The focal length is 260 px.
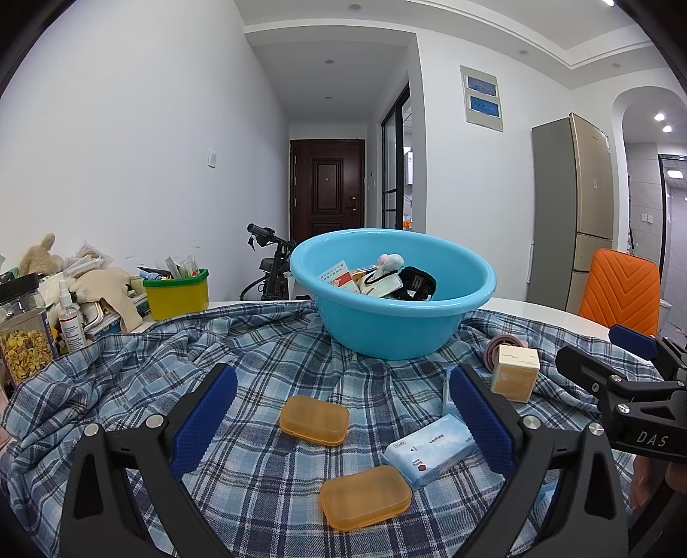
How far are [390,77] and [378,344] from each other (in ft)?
9.656

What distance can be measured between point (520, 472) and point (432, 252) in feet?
1.549

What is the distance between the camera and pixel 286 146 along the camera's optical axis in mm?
3439

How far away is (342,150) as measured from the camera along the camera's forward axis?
3848mm

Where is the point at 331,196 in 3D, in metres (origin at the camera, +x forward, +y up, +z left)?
(4.069, 1.498, 0.199)

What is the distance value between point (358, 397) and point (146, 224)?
90.5 cm

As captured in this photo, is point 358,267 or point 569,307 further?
point 569,307

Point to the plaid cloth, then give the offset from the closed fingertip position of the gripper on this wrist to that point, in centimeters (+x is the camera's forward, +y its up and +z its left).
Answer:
(265, 361), offset (17.8, -5.3, 9.6)

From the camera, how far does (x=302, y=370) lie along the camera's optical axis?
0.315 metres

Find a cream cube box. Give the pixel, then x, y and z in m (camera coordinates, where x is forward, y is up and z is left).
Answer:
(515, 377), at (0.232, -0.096, -0.187)

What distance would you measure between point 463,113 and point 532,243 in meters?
1.105

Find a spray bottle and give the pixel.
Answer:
[71, 318]

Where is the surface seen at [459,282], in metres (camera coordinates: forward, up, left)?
(0.422, 0.012, -0.198)

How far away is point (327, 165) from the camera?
391.5 cm

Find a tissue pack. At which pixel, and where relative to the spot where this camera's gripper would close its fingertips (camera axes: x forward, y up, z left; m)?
(429, 446), offset (0.043, -0.089, -0.068)

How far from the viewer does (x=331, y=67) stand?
1928mm

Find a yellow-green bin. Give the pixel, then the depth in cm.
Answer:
(175, 293), 43.5 cm

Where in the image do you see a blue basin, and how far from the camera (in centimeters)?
[393, 331], 30.2 centimeters

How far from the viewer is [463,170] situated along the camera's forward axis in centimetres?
149.7

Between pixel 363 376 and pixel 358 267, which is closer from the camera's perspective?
pixel 363 376

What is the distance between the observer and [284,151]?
3.359 metres

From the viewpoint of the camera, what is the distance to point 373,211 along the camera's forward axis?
3628 mm

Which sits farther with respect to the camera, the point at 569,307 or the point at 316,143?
the point at 316,143
